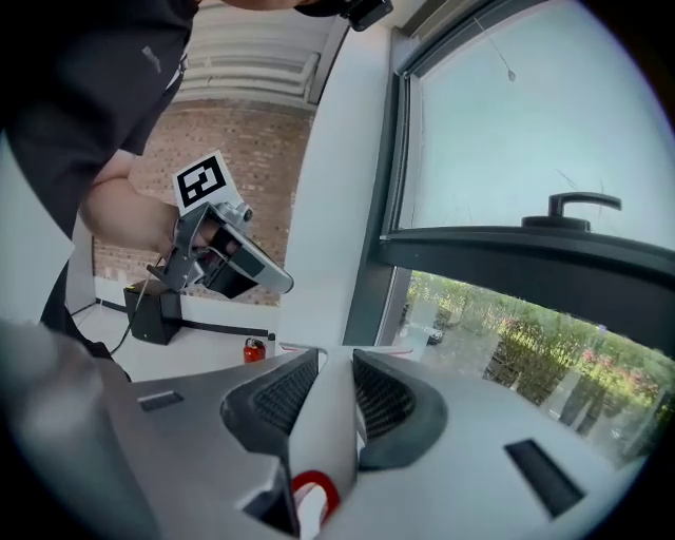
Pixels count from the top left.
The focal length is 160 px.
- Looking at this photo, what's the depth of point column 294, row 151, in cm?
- 136.8cm
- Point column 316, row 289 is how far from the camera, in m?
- 0.529m
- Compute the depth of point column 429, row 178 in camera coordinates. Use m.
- 0.421m
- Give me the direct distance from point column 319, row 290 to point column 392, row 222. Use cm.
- 32.9cm
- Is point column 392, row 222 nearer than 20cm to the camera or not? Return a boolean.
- false
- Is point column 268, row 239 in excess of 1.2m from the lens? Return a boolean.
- true
